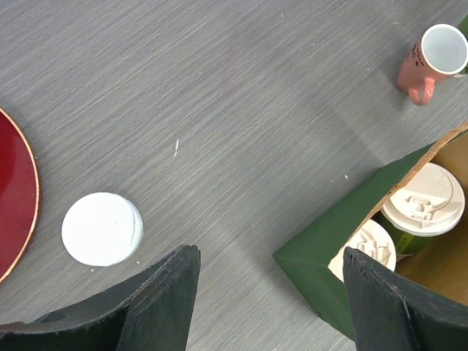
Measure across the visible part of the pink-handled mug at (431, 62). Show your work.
Actual size ≈ 6.2 cm
Opposite edges: (414, 45), (447, 78)
Size in pixels = sqrt((447 - 414)^2 + (78 - 45)^2) = 47 px
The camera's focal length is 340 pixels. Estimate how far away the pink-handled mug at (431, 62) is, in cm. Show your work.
Depth = focal length * actual size / size in pixels = 340 * 6.2 / 47 = 44.9 cm
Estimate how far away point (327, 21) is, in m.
0.515
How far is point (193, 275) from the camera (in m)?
0.137
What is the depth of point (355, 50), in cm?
51.6
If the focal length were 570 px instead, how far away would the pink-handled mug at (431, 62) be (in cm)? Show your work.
Depth = focal length * actual size / size in pixels = 570 * 6.2 / 47 = 75.2 cm
